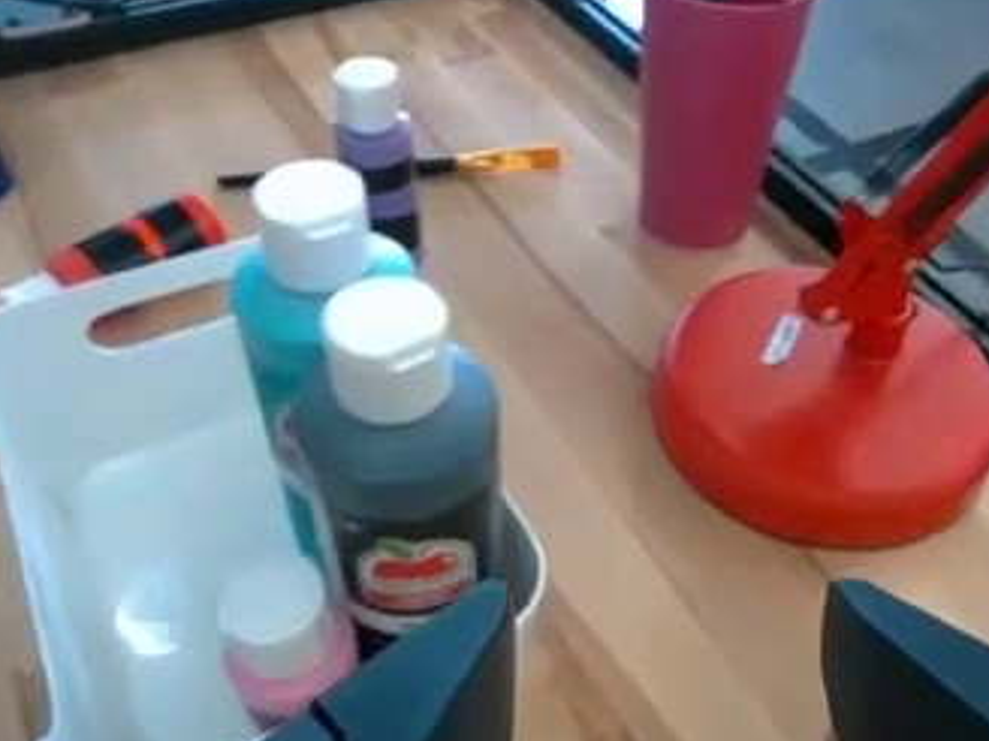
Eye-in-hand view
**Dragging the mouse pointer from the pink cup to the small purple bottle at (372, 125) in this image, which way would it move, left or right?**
left

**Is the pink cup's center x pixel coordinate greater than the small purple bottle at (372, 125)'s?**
yes

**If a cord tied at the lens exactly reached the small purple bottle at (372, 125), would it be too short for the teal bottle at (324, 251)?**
no

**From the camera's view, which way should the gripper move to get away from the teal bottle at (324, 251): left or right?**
right

